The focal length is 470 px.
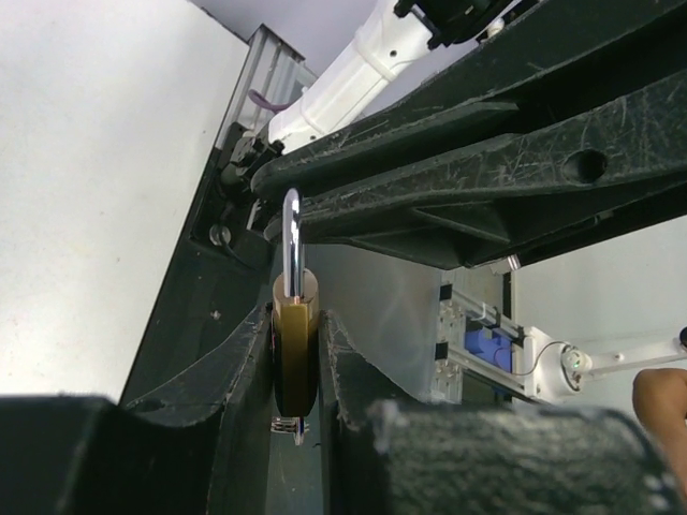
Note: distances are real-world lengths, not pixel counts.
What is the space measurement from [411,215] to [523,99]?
0.040 m

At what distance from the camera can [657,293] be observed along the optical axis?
2.129 m

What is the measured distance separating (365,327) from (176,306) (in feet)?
1.065

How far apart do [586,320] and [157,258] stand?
225.8 centimetres

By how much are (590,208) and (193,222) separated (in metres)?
0.532

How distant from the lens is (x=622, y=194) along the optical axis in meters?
0.112

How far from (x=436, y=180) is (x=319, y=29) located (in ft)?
2.387

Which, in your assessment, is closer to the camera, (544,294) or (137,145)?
(137,145)

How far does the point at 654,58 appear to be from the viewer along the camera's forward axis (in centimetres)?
11.0

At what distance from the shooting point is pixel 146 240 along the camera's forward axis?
54.2 cm

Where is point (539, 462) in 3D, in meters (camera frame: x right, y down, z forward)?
(0.013, 0.014, 0.032)

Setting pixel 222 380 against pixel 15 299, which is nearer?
pixel 222 380

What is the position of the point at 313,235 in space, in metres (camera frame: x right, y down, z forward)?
(-0.009, -0.006, 0.136)

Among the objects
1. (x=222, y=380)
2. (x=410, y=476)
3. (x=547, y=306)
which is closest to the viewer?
(x=410, y=476)

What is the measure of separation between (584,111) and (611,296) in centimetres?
246.6

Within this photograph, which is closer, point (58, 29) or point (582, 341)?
point (58, 29)

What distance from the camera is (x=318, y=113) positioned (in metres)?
0.492

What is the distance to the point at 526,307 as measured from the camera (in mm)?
2563

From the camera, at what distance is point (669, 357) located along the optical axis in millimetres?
900

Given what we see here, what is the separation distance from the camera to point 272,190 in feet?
0.467

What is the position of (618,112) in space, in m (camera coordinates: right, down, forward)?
(0.062, -0.033, 0.108)

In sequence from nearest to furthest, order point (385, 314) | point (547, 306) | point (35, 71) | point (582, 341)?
point (35, 71), point (385, 314), point (582, 341), point (547, 306)

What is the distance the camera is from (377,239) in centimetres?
14.6
